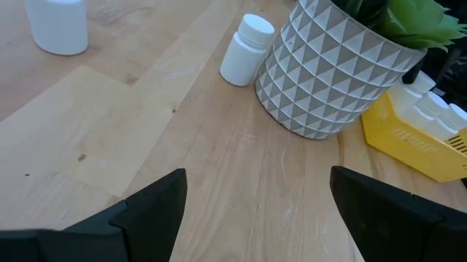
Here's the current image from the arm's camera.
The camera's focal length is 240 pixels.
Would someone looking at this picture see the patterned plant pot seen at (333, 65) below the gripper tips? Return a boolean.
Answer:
false
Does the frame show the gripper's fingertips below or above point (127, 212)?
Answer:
above
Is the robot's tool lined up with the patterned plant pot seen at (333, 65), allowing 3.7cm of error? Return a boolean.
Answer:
false
